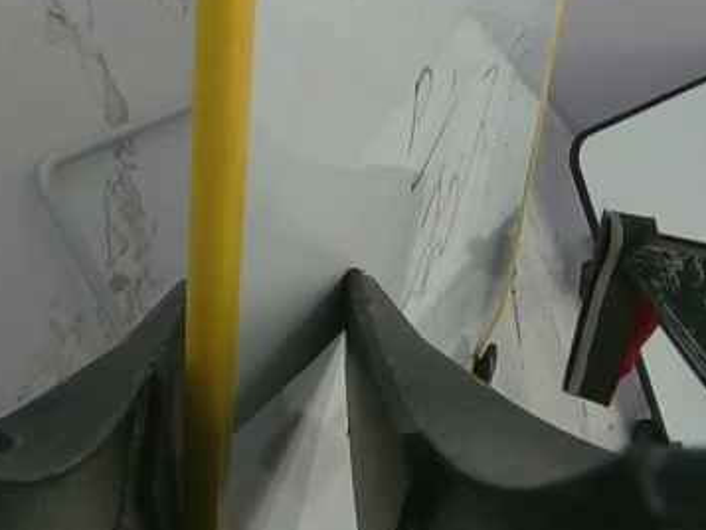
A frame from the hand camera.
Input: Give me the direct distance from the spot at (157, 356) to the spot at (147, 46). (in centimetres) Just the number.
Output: 19.3
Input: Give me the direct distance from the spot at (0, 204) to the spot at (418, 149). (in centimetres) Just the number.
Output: 11.1
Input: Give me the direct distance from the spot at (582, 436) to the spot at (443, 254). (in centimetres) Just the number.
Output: 39.1
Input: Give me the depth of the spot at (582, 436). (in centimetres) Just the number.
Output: 56.5
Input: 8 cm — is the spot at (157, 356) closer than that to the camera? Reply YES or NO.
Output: NO
